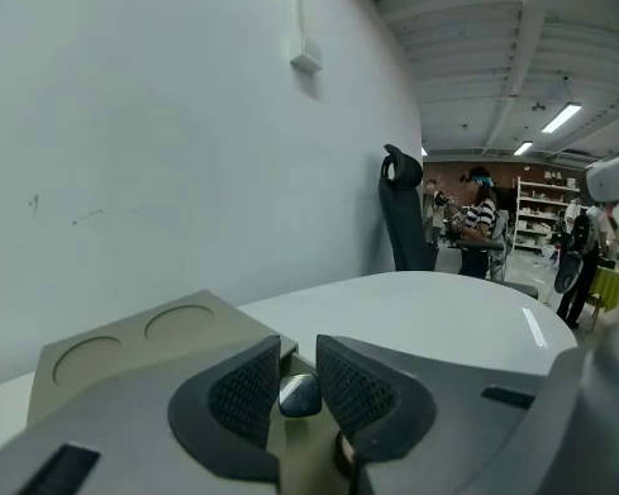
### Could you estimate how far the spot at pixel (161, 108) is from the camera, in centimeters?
20.2 centimeters

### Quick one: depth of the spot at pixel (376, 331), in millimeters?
255 millimeters

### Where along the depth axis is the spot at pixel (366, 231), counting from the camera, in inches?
30.2 inches

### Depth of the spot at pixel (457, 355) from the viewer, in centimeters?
18.8 centimeters

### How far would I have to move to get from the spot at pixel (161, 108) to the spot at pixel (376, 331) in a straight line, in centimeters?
46.3 centimeters

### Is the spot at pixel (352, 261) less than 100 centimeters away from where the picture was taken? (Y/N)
Y

